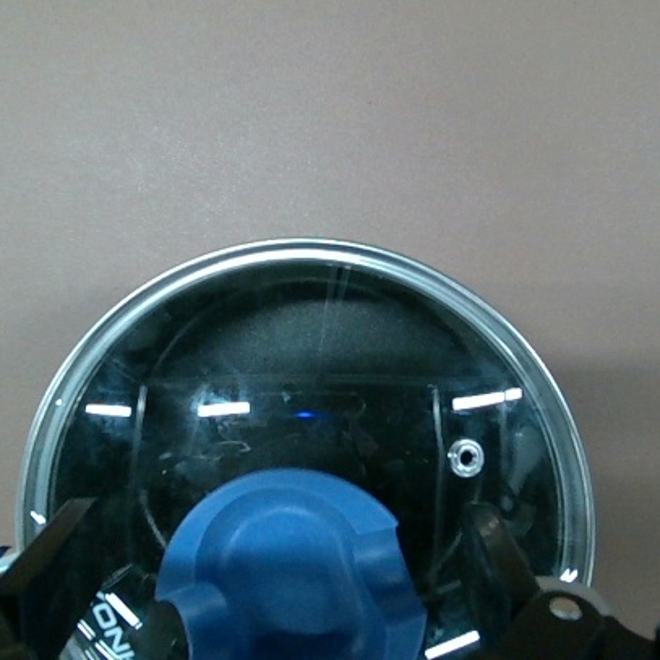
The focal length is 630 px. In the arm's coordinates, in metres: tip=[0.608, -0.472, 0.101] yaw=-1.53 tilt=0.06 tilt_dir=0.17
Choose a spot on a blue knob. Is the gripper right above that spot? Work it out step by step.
Blue knob: at (289, 560)
Where the gripper would land: (283, 515)
Gap right in the image ≈ 0.003 m
Gap up in the image ≈ 0.001 m
Image right, in the arm's axes = (cos(yaw), sin(yaw)) = (cos(-1.53), sin(-1.53)) = (0.041, -0.999)
Image up, in the arm's axes = (-sin(yaw), cos(yaw)) = (0.999, 0.041)
Move = gap right × image right + gap up × image up = 0.003 × (0.041, -0.999) + 0.001 × (0.999, 0.041) = (0.001, -0.003) m
Target = tip + move = (0.608, -0.472) + (0.001, -0.003) = (0.609, -0.475) m
Distance to move = √(0.001² + (-0.003)²) = 0.003 m
Lined up (within 0.02 m)? 0.003 < 0.02, so yes
